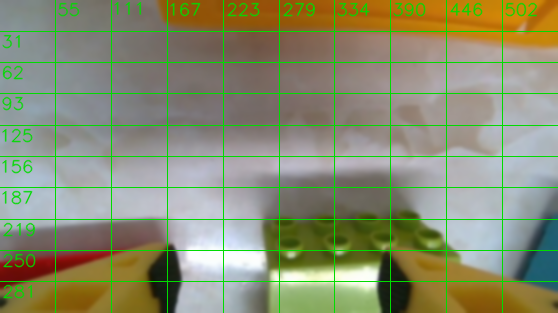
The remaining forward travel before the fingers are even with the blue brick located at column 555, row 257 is 40 mm.
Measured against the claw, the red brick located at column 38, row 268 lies left.
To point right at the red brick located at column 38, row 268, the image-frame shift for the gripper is down.
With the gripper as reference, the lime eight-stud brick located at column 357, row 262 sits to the right.
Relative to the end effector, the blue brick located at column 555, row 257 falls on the right.
